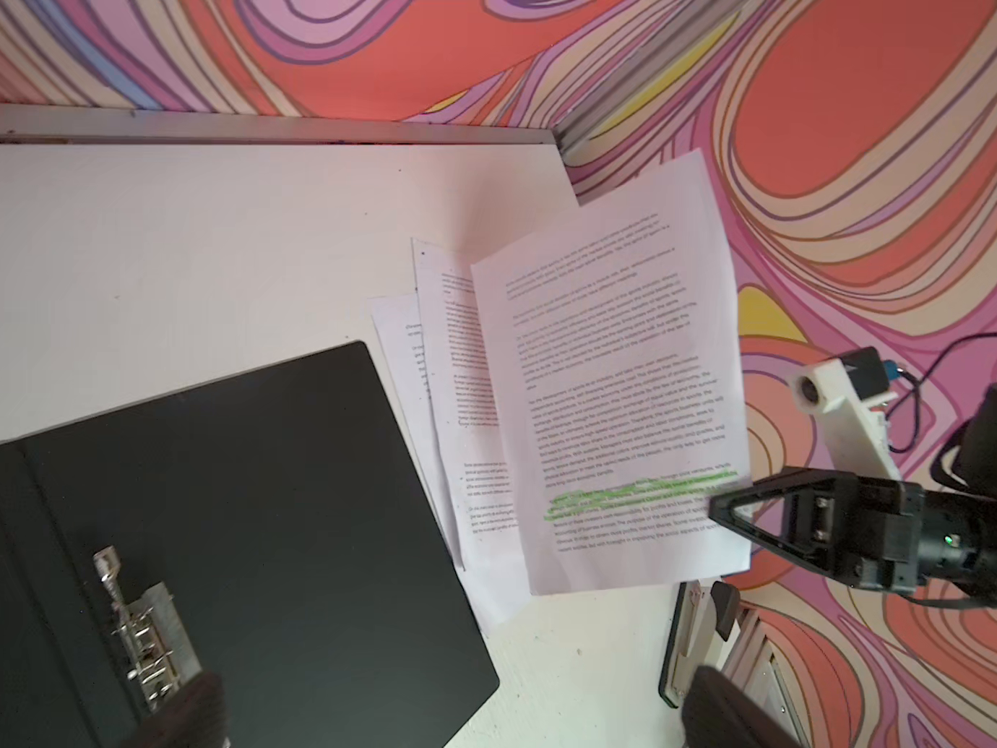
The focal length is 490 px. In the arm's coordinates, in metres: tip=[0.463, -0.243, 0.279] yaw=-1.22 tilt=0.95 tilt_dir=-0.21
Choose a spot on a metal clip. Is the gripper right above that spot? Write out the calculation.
Metal clip: at (152, 634)
Where the gripper would land: (181, 627)
Offset right in the image ≈ -0.015 m
Offset up in the image ≈ -0.003 m
Image right, in the arm's axes = (cos(yaw), sin(yaw)) = (cos(-1.22), sin(-1.22)) = (0.344, -0.939)
Image up, in the arm's axes = (-sin(yaw), cos(yaw)) = (0.939, 0.344)
Move = offset right × image right + offset up × image up = -0.015 × (0.344, -0.939) + (-0.003) × (0.939, 0.344) = (-0.008, 0.013) m
Target = tip + move = (0.463, -0.243) + (-0.008, 0.013) = (0.455, -0.230) m
Length of the move = √((-0.008)² + 0.013²) = 0.015 m
Lined up (within 0.02 m)? 0.015 < 0.02, so yes
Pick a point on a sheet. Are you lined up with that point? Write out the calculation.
Sheet: at (610, 296)
Where the gripper would land: (181, 627)
Offset right in the image ≈ 0.253 m
Offset up in the image ≈ 0.228 m
Image right, in the arm's axes = (cos(yaw), sin(yaw)) = (cos(-1.22), sin(-1.22)) = (0.344, -0.939)
Image up, in the arm's axes = (-sin(yaw), cos(yaw)) = (0.939, 0.344)
Move = offset right × image right + offset up × image up = 0.253 × (0.344, -0.939) + 0.228 × (0.939, 0.344) = (0.301, -0.159) m
Target = tip + move = (0.463, -0.243) + (0.301, -0.159) = (0.764, -0.402) m
Length of the move = √(0.301² + (-0.159)²) = 0.340 m
Lined up (within 0.02 m)? 0.340 ≥ 0.02, so no
